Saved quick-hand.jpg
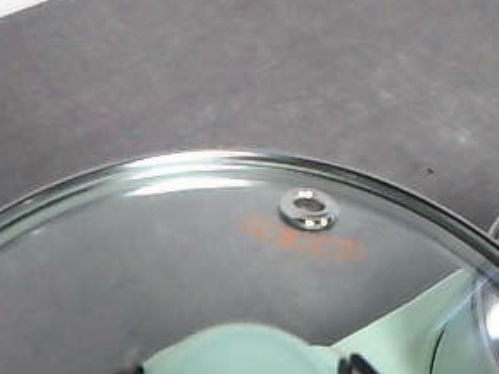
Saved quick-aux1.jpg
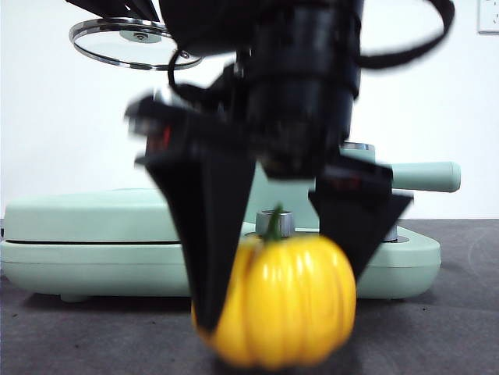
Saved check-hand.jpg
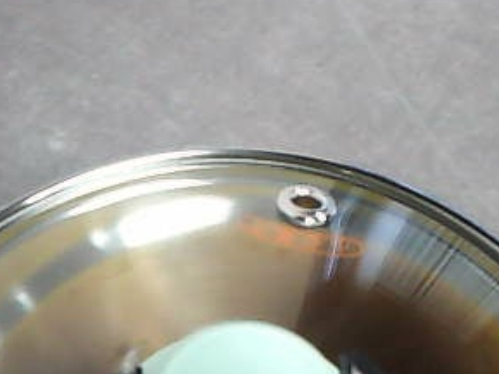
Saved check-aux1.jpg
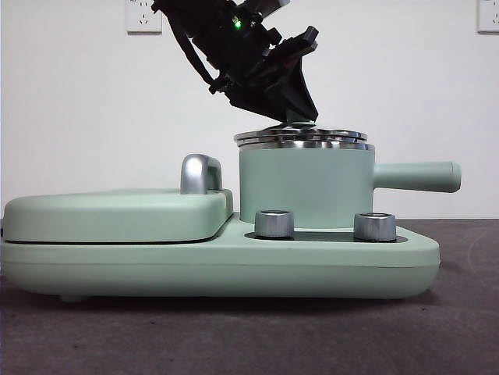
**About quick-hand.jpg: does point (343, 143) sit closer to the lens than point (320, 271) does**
No.

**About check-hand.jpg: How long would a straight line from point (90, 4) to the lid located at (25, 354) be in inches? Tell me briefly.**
Just about 12.0 inches.

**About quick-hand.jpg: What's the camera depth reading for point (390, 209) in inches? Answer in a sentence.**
The depth is 7.0 inches.

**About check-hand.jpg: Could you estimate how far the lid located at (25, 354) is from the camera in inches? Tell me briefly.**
About 6.4 inches.

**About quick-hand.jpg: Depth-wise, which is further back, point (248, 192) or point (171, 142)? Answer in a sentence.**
I'd go with point (171, 142).

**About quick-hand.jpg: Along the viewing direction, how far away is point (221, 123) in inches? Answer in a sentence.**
I'd estimate 21.5 inches.

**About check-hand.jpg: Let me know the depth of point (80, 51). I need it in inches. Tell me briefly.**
Around 16.2 inches.

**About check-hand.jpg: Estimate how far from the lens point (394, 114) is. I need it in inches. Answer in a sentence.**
That's 15.6 inches.

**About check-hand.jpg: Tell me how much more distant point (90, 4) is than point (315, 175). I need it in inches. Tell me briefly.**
Around 9.8 inches deeper.

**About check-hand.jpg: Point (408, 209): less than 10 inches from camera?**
Yes.

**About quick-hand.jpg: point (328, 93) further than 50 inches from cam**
No.

